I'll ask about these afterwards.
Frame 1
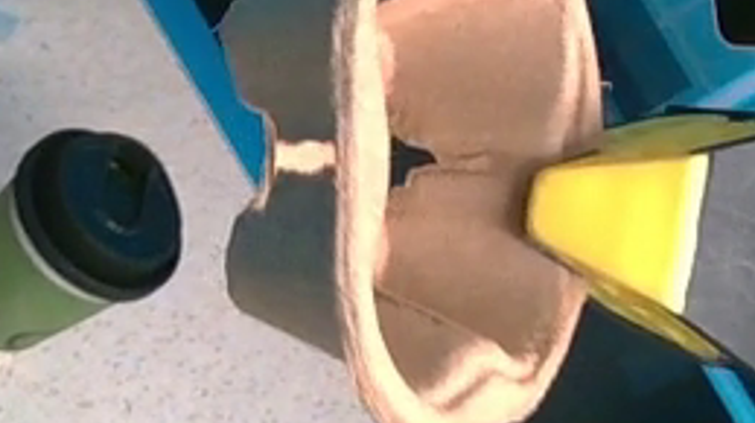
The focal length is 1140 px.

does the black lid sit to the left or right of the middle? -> left
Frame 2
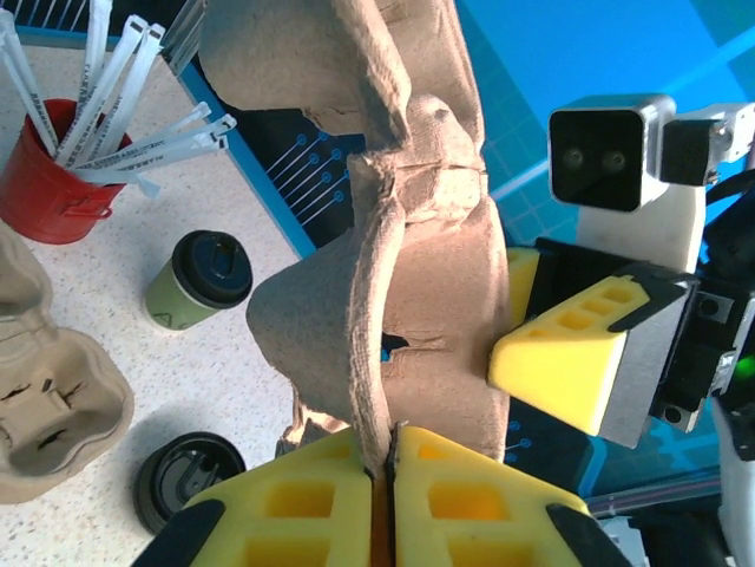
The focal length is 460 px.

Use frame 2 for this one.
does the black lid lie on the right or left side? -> left
